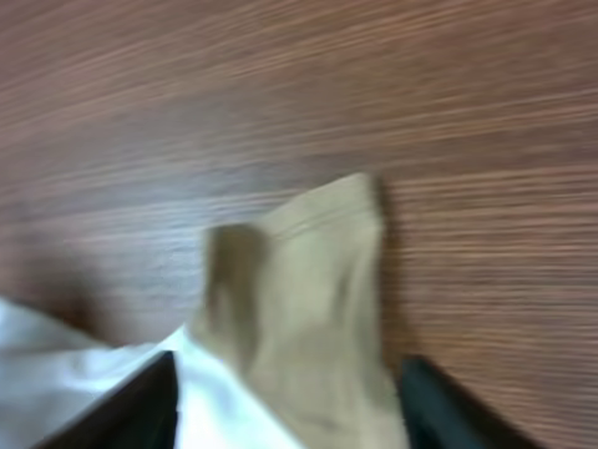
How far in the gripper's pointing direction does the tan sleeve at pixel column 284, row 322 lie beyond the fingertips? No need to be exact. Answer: ~0.06 m
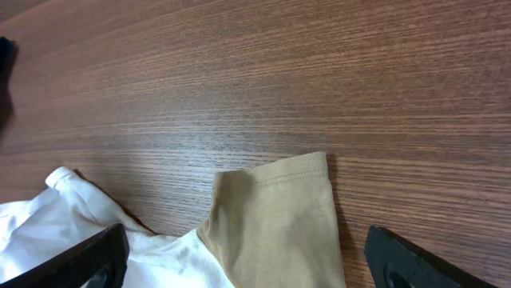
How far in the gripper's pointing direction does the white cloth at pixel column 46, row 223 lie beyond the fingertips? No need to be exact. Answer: ~0.11 m
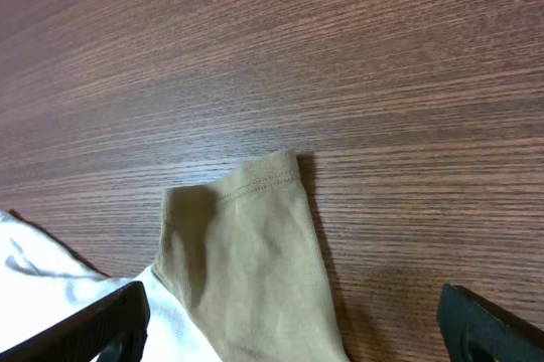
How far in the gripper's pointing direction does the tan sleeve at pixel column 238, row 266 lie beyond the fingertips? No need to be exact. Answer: ~0.05 m
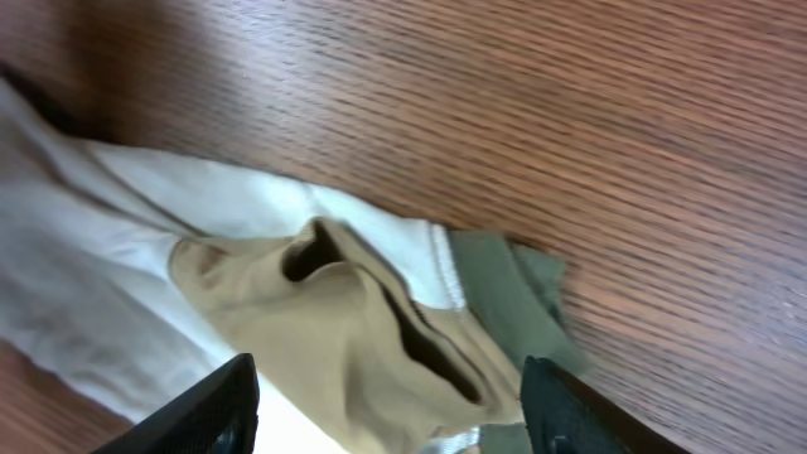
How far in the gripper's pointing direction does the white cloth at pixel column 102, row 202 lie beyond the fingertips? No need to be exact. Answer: ~0.06 m
